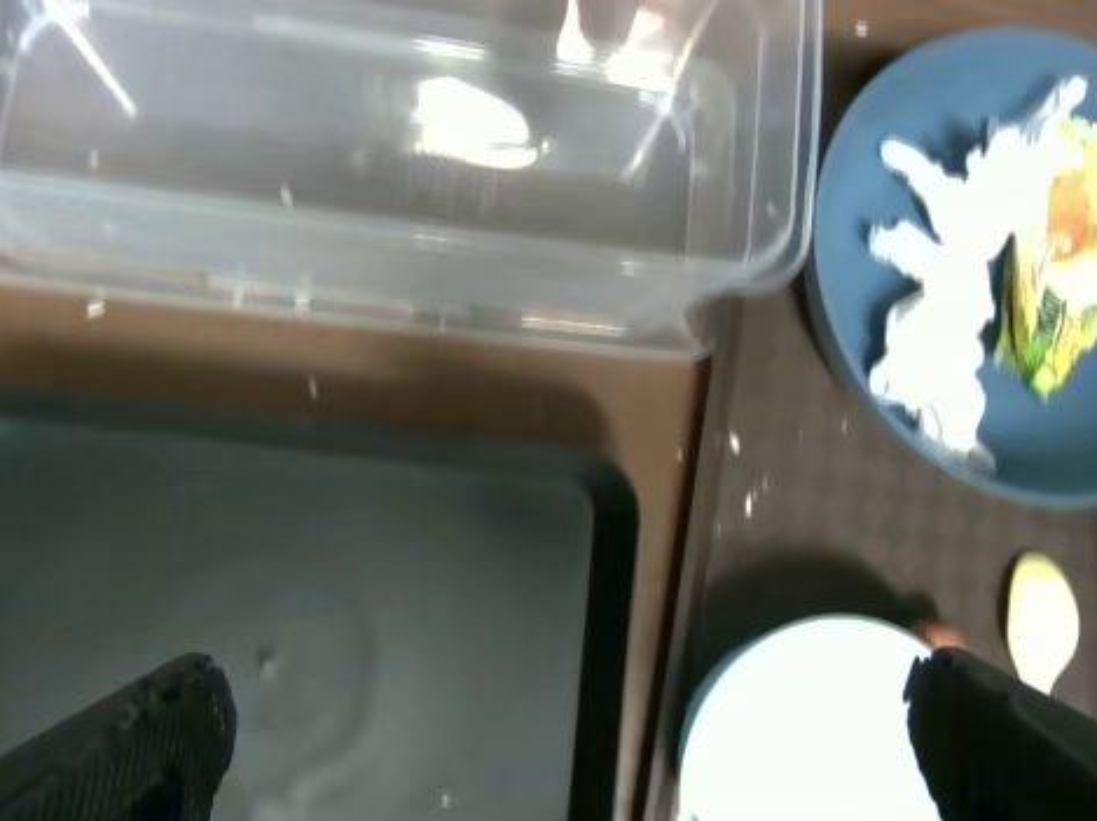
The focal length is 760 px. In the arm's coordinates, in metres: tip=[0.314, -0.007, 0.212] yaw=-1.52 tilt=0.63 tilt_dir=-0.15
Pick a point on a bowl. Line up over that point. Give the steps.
Bowl: at (1086, 447)
Where the gripper would land: (484, 591)
Offset right in the image: about 0.261 m
Offset up in the image: about 0.063 m
Image right, in the arm's axes = (cos(yaw), sin(yaw)) = (cos(-1.52), sin(-1.52)) = (0.051, -0.999)
Image up, in the arm's axes = (-sin(yaw), cos(yaw)) = (0.999, 0.051)
Move = offset right * image right + offset up * image up = 0.261 * (0.051, -0.999) + 0.063 * (0.999, 0.051) = (0.076, -0.258) m
New position = tip + move = (0.314, -0.007) + (0.076, -0.258) = (0.390, -0.265) m
Length of the move = sqrt(0.076^2 + (-0.258)^2) = 0.269 m
Lined up before moving (within 0.02 m)? 0.269 >= 0.02, so no
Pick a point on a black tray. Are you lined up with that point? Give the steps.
Black tray: at (78, 539)
Where the gripper would land: (484, 591)
Offset right in the image: about -0.157 m
Offset up in the image: about 0.019 m
Image right, in the arm's axes = (cos(yaw), sin(yaw)) = (cos(-1.52), sin(-1.52)) = (0.051, -0.999)
Image up, in the arm's axes = (-sin(yaw), cos(yaw)) = (0.999, 0.051)
Move = offset right * image right + offset up * image up = -0.157 * (0.051, -0.999) + 0.019 * (0.999, 0.051) = (0.011, 0.158) m
New position = tip + move = (0.314, -0.007) + (0.011, 0.158) = (0.325, 0.151) m
Length of the move = sqrt(0.011^2 + 0.158^2) = 0.158 m
Lined up (within 0.02 m)? 0.158 >= 0.02, so no
